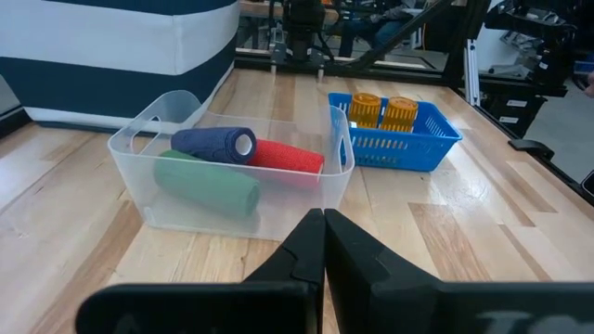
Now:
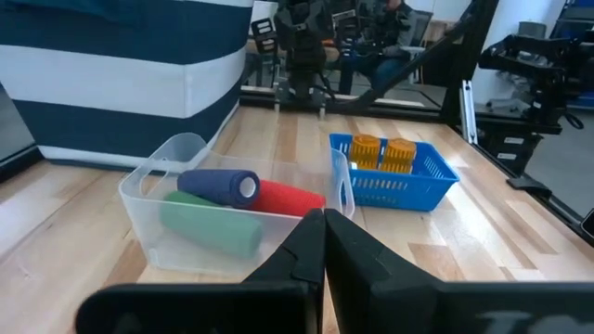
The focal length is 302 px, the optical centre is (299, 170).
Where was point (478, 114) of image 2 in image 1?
[482, 76]
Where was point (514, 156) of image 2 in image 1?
[516, 119]
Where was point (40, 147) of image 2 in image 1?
[26, 109]
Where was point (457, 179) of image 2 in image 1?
[459, 138]
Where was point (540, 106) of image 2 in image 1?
[547, 66]
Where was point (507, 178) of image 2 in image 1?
[508, 139]
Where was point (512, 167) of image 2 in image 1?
[514, 129]
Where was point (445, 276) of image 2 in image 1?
[445, 234]
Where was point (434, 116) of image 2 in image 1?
[436, 78]
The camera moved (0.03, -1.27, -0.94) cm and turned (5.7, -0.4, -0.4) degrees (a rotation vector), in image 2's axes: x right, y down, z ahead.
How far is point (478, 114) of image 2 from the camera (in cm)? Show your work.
In image 1: (482, 76)
Lens distortion: small
Corrected for the turn = (482, 76) rotated by (-5.7, 0.4, 0.4) degrees = (481, 109)
Disparity in y = 109 − 114 = -5 px, too small to triangulate
Depth ≈ 73.6 cm
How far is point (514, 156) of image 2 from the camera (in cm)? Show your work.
In image 1: (516, 119)
Lens distortion: small
Corrected for the turn = (516, 119) rotated by (-5.7, 0.4, 0.4) degrees = (517, 151)
Disparity in y = 151 − 156 = -5 px, too small to triangulate
Depth ≈ 75.4 cm
